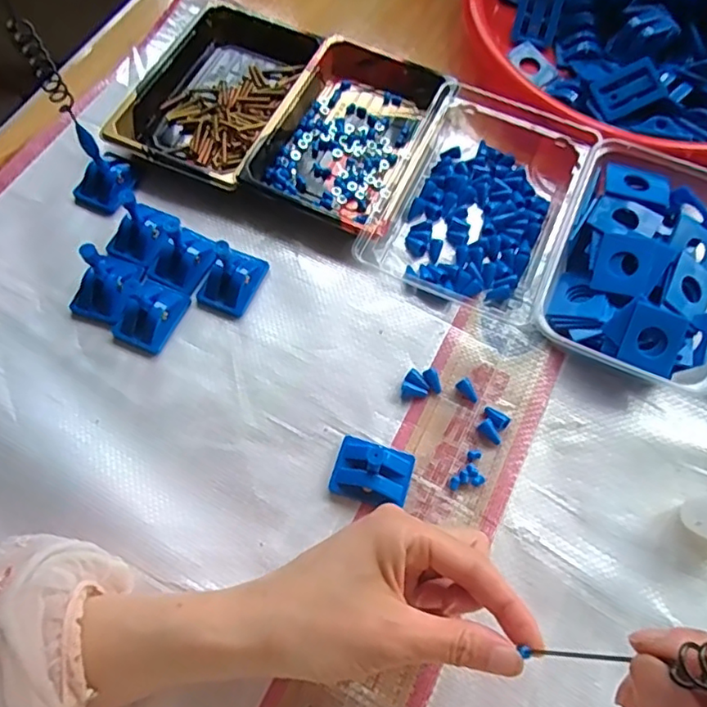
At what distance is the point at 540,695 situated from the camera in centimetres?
30.3

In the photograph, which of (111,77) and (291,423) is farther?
(111,77)

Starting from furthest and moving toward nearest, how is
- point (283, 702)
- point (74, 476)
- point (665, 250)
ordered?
1. point (665, 250)
2. point (74, 476)
3. point (283, 702)

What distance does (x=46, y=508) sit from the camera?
0.334 meters

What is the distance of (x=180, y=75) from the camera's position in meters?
0.477

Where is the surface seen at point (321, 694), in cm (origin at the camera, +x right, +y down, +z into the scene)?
(-1.6, 17.2, 30.0)

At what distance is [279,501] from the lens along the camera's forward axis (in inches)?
13.41

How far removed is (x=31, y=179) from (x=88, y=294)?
123 millimetres

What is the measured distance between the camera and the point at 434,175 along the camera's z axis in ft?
1.436

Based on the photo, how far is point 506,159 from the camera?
1.464 ft

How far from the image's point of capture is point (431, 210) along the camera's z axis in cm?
42.6

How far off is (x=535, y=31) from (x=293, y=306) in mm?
326

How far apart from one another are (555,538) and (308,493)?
5.58 inches

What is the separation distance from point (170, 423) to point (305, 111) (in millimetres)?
261

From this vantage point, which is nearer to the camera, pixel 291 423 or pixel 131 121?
pixel 291 423

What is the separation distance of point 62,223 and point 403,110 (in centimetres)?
27.1

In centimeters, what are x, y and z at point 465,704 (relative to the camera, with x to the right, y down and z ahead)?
(5.7, 17.7, 30.0)

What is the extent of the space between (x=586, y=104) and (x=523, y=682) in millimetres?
402

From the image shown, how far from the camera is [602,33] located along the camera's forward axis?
487 mm

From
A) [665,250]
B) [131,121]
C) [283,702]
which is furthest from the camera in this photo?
[131,121]

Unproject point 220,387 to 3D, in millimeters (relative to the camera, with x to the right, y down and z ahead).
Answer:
(-82, 21, 367)

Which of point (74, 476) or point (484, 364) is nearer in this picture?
point (74, 476)

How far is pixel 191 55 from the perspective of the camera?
0.487 m
